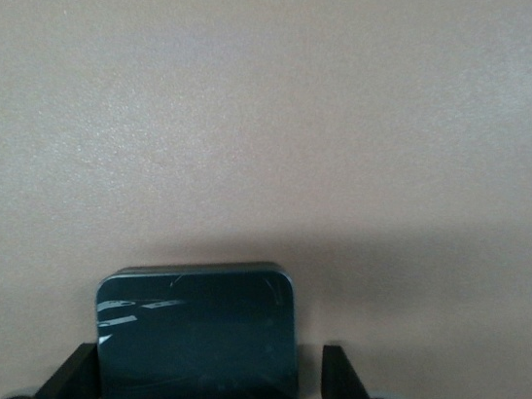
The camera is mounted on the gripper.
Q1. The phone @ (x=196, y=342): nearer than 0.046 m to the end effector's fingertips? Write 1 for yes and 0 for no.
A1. 1

